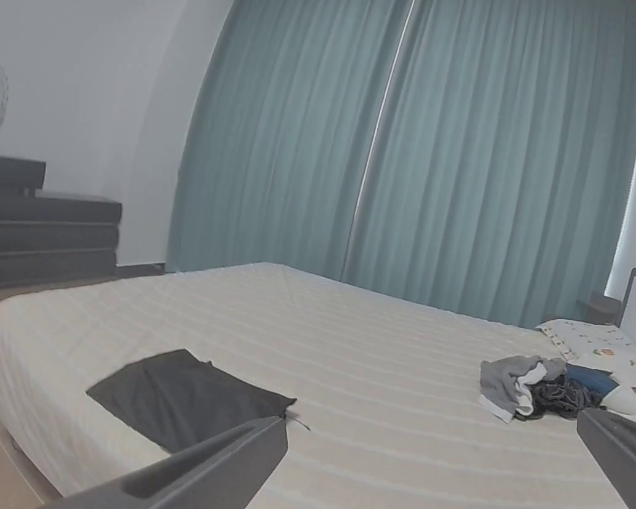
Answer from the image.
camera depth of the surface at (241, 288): 52.2 in
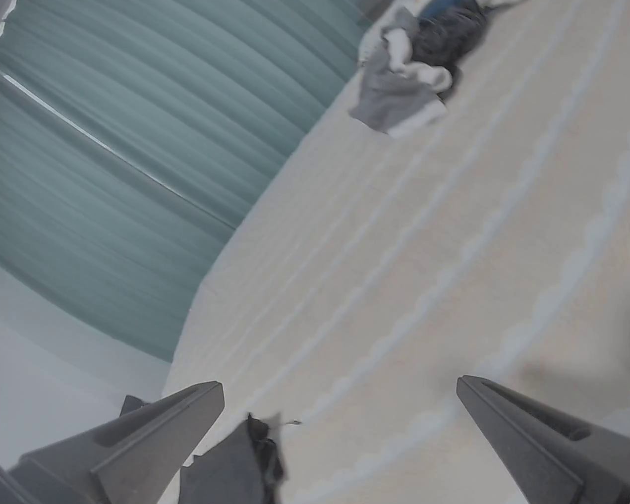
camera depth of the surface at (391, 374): 7.3 in
